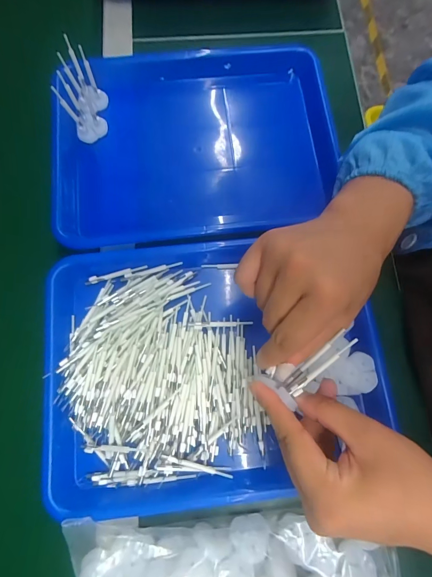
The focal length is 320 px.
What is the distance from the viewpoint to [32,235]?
0.770 metres

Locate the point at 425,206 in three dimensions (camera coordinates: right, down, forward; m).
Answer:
(0.180, -0.070, 0.278)

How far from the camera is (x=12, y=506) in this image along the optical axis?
598 millimetres

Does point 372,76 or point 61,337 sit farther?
point 372,76

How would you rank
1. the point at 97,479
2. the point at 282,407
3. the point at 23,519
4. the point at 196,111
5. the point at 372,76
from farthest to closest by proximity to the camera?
the point at 372,76
the point at 23,519
the point at 196,111
the point at 97,479
the point at 282,407

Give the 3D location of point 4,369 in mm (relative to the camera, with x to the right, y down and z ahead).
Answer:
(-478, 183, 728)

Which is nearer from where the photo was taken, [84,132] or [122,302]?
[122,302]

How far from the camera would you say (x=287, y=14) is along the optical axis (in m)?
0.458

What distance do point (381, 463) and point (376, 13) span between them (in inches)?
73.17

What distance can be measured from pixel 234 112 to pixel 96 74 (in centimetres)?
17.6

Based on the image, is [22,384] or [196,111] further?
[22,384]

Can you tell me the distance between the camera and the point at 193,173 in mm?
401

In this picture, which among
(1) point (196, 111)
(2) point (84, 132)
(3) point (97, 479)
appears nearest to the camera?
(3) point (97, 479)

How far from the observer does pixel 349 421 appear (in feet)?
0.745

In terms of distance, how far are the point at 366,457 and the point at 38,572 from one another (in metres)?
0.618

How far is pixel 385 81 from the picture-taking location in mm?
1292

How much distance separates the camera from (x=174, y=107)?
0.425 m

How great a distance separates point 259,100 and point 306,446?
1.367 feet

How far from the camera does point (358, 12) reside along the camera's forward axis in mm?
1393

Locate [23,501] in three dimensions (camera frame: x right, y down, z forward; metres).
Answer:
(-0.365, 0.403, 0.611)

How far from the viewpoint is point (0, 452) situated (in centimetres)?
64.9

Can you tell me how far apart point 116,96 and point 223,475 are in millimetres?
455

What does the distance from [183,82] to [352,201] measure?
293mm
